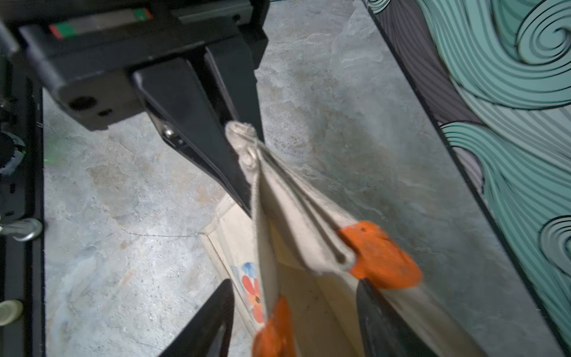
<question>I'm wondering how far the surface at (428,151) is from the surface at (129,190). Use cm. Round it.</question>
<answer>around 57 centimeters</answer>
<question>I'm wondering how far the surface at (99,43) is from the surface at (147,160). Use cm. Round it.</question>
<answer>around 32 centimeters</answer>
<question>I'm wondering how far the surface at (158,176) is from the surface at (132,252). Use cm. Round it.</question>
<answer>around 11 centimeters</answer>
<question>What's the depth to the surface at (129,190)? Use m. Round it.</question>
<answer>around 0.32 meters</answer>
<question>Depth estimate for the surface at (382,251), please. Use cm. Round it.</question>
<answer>around 8 centimeters</answer>
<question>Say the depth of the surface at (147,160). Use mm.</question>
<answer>around 339 millimeters</answer>
